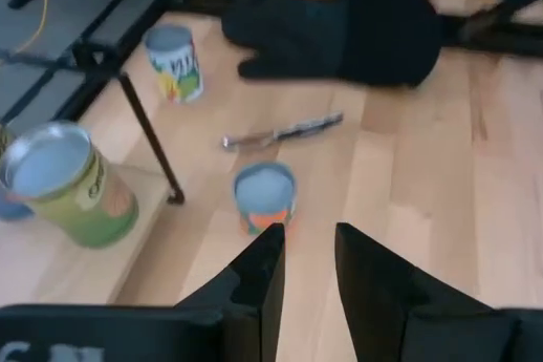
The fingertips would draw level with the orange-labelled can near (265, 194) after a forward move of 21.5 cm.
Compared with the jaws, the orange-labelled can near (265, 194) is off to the left.
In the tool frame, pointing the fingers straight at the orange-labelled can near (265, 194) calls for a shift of 2.2 cm left and 7.6 cm down.
